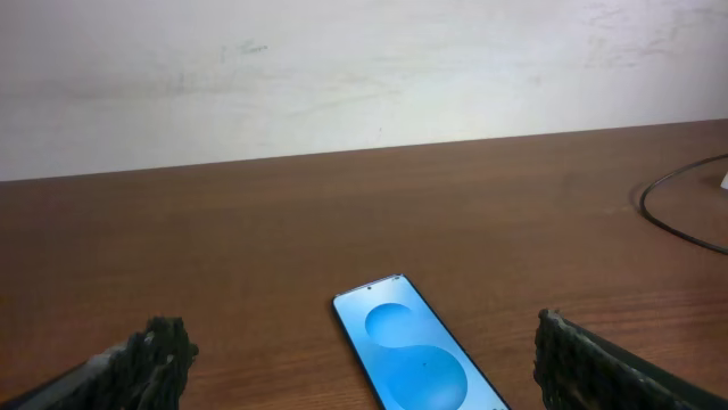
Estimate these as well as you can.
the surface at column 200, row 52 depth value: 0.519m
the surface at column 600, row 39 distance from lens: 0.592m
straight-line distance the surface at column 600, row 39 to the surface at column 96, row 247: 0.775m
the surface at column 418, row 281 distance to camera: 0.353m
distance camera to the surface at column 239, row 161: 0.601m
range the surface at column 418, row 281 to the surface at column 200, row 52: 0.437m
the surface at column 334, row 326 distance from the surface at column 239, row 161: 0.384m
